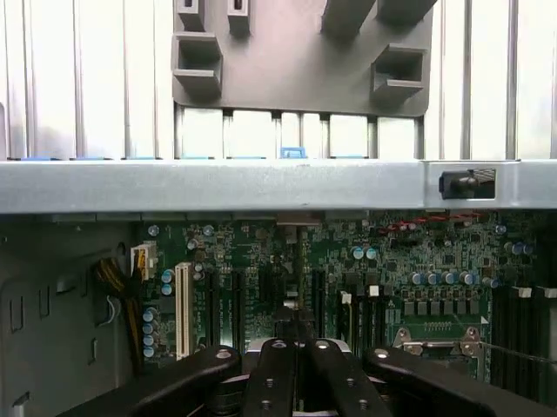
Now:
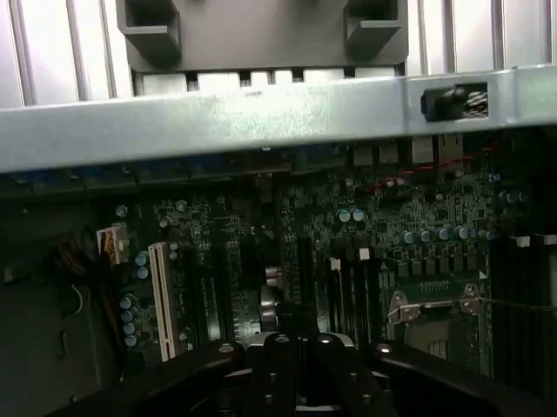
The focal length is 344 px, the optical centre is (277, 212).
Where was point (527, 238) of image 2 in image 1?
[529, 289]
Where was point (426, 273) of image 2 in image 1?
[430, 313]
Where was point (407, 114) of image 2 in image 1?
[427, 190]
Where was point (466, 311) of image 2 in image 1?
[467, 353]
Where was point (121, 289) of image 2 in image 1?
[144, 303]
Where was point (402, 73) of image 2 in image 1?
[421, 124]
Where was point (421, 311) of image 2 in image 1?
[423, 349]
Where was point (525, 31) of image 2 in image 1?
[537, 96]
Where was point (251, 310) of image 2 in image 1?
[263, 333]
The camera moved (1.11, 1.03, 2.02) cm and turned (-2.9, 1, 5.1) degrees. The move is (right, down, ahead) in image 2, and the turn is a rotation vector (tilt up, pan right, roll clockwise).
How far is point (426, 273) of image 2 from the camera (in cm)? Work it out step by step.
Same point in image 1: (430, 313)
Lens distortion: small
With the camera's turn undone = (430, 313) rotated by (2.9, -1, -5.1) degrees = (428, 280)
Shift in y = 280 - 273 = 7 px, too small to triangulate
Estimated depth ≈ 25.1 cm
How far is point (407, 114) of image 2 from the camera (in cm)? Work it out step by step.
Same point in image 1: (427, 190)
Lens distortion: small
With the camera's turn undone = (427, 190) rotated by (2.9, -1, -5.1) degrees = (417, 160)
Shift in y = 160 - 114 = 46 px
Pixels from centre = 160 - 212 = -52 px
Depth = (focal length * move down - pixels from centre * move ahead) / shift = (344 * 1.03 - (-52) * 2.02) / 46 = (354.32 - (-105.04)) / 46 = 459.36 / 46 = 10.0 cm
